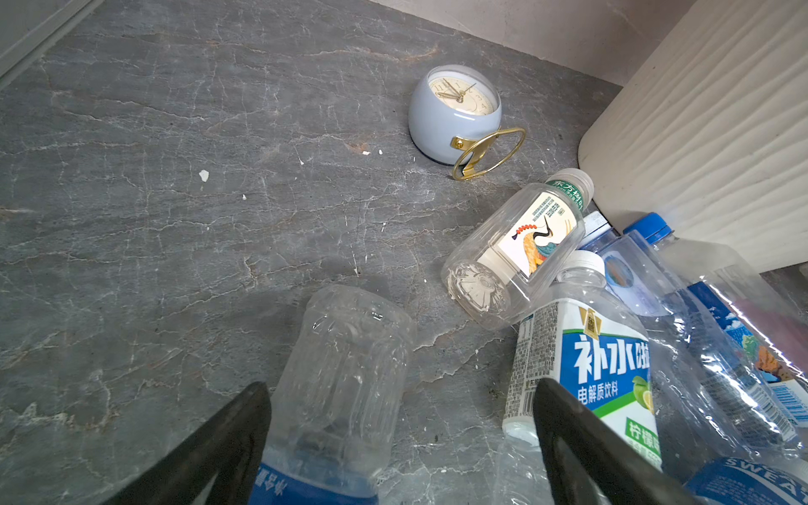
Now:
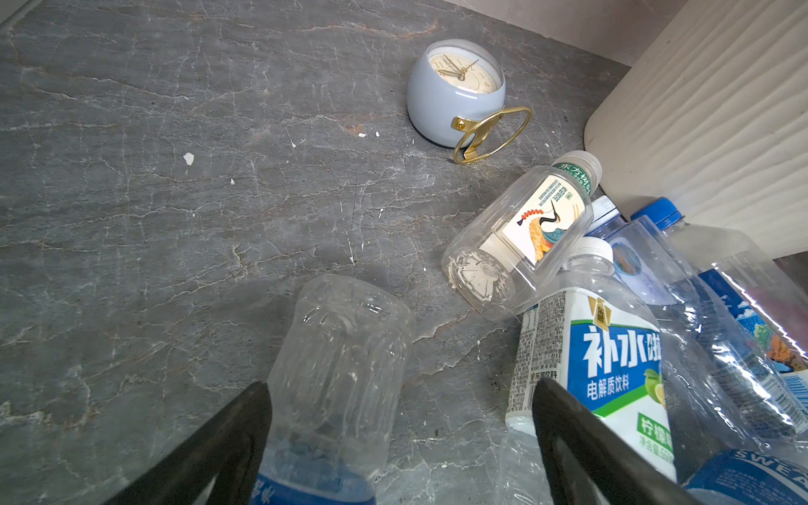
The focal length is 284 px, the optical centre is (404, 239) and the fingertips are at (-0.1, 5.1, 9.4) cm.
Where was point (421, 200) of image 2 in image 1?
[421, 215]
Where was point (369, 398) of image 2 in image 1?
[373, 401]
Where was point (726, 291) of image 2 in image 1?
[714, 303]
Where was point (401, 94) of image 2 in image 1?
[403, 114]
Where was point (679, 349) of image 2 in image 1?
[670, 359]
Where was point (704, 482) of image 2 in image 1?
[696, 489]
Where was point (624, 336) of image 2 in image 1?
[613, 345]
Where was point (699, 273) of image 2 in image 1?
[688, 285]
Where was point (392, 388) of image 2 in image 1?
[394, 392]
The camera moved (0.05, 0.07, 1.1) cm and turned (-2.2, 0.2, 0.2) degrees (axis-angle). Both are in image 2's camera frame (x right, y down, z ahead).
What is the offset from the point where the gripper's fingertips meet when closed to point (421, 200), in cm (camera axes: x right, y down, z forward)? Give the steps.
Match in image 1: (421, 215)
Lens distortion: small
Without the rotation = (421, 215) rotated by (2.2, -0.2, -0.2) degrees = (420, 204)
Shift in y = 204 - 200 = 4 px, too small to triangulate
Estimated depth ≈ 23.6 cm
Right of the camera ≈ 1.4 cm
Down from the camera ≈ -3.0 cm
From the fingertips = (right, down, depth) - fingertips = (1.4, -3.0, 23.6) - (-0.1, 5.1, 9.4) = (1.5, -8.1, 14.2) cm
Would closing now pinch that exact spot? no
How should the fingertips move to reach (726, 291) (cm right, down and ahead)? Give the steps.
Match in image 1: (714, 303)
Lens distortion: small
Without the rotation = (714, 303) rotated by (2.2, -0.2, -0.2) degrees = (710, 290)
Shift in x = 710 - 726 = -16 px
Pixels from centre = 710 - 404 = 306 px
Depth = (focal length · move right - pixels from centre · move ahead) / shift = (284 · 0.05 - 306 · 1.1) / (-16) = (14.2 - 336.6) / (-16) = -322.4 / (-16) = 20.1 cm
Right of the camera ≈ 23.0 cm
Down from the camera ≈ 3.6 cm
From the fingertips = (right, down, depth) - fingertips = (23.0, 3.6, 20.1) - (-0.1, 5.1, 9.4) = (23.1, -1.5, 10.7) cm
Would closing now pinch that exact spot? no
